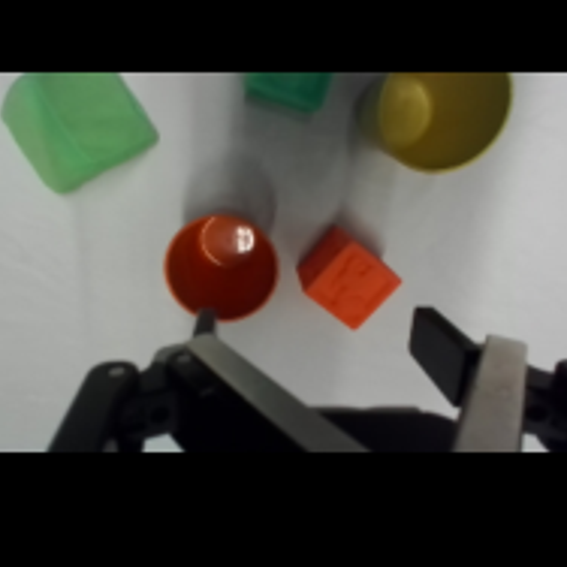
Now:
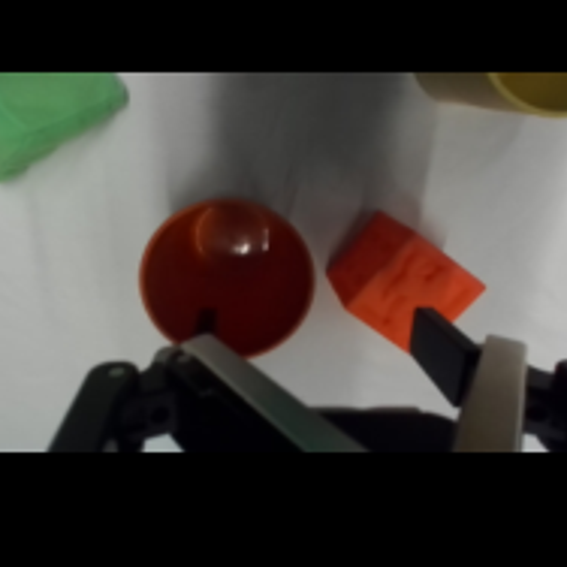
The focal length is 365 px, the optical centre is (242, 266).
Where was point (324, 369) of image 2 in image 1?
[294, 343]
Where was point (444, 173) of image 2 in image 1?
[383, 199]
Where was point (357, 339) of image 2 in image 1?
[319, 320]
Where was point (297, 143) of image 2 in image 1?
[277, 174]
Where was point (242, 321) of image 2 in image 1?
[232, 298]
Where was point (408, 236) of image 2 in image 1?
[348, 242]
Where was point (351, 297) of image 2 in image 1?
[309, 284]
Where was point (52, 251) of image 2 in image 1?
[95, 244]
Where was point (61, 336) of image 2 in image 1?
[97, 309]
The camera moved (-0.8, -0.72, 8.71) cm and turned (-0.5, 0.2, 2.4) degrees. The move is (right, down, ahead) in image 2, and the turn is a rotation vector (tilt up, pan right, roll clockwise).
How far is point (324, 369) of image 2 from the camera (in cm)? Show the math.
Same point in image 1: (294, 343)
Lens distortion: small
With the camera's turn undone = (294, 343) rotated by (0.5, -0.2, -2.4) degrees = (296, 337)
Shift in y = 337 − 369 = -32 px
Pixels from centre = 337 − 266 = 71 px
Depth = (focal length × move down − pixels from centre × move ahead) ÷ shift = (365 × (-0.72) − 71 × 8.71) ÷ (-32) = (-262.8 − 618.41) ÷ (-32) = -881.21 ÷ (-32) = 27.5 cm
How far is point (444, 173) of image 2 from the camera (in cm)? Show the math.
Same point in image 1: (383, 199)
Lens distortion: small
With the camera's turn undone = (383, 199) rotated by (0.5, -0.2, -2.4) degrees = (379, 190)
Shift in x = 379 − 444 = -65 px
Pixels from centre = 379 − 242 = 137 px
Depth = (focal length × move right − pixels from centre × move ahead) ÷ shift = (365 × (-0.8) − 137 × 8.71) ÷ (-65) = (-292 − 1193.27) ÷ (-65) = -1485.27 ÷ (-65) = 22.9 cm
